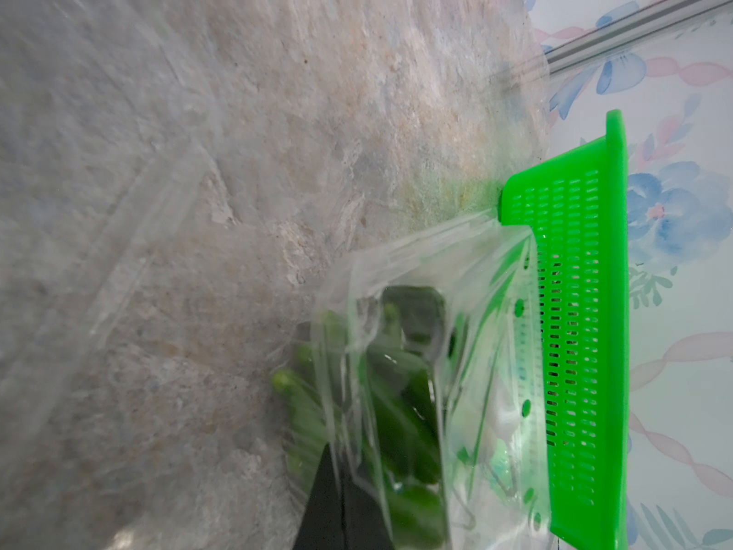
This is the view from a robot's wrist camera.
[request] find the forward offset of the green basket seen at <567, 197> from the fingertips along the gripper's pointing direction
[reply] Something like 7.9 in.
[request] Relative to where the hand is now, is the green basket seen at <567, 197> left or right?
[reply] Right.
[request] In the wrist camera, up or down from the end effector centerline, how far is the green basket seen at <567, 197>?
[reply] Looks like 1.1 in up.
